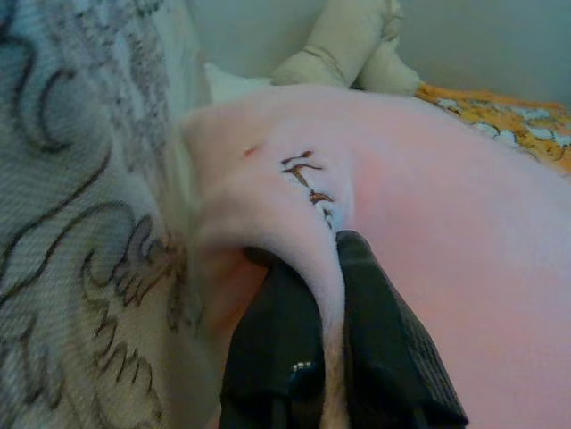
What distance is pixel (354, 240) from the camera at in centimetres? No need to be exact. Answer: 8cm
Guess how far pixel (323, 155) is from the lens. I need it in centimetres. No need to be exact. Answer: 11cm
distance camera pixel (132, 325)
I need it in centimetres. No need to be exact. Answer: 13cm
I'd like the distance from the camera to pixel (505, 396). I need it in centimetres. No need to be exact. Answer: 9cm
